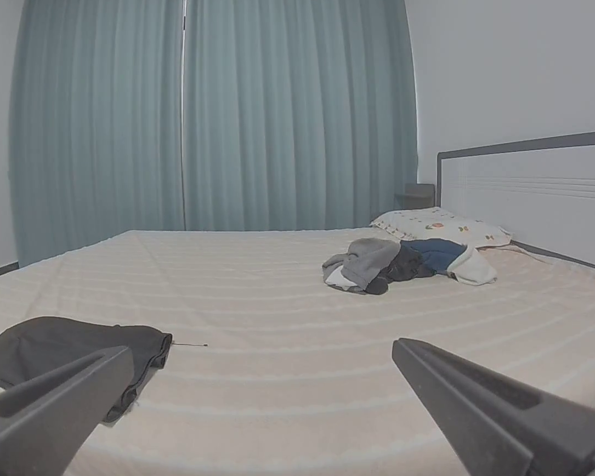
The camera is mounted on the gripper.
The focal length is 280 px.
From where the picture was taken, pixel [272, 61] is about 6 feet away.
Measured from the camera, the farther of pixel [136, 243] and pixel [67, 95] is pixel [67, 95].
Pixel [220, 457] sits 1 foot from the camera.
